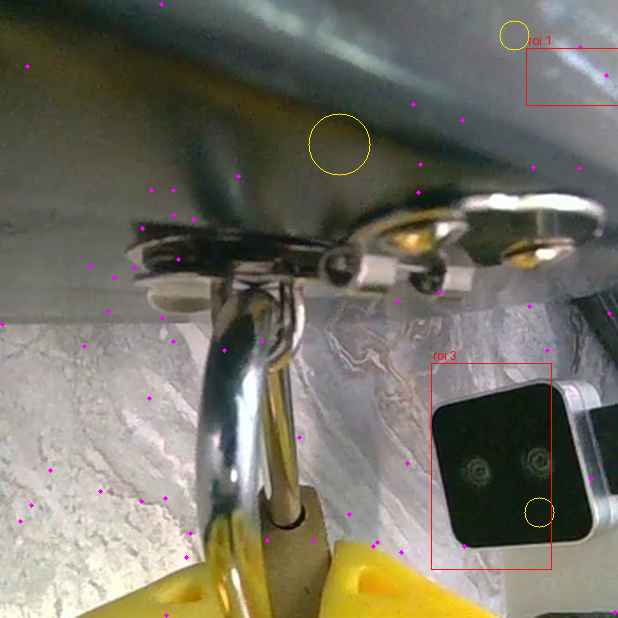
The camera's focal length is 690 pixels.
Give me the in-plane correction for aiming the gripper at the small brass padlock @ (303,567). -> Right by 0.004 meters, then up by 0.010 meters.
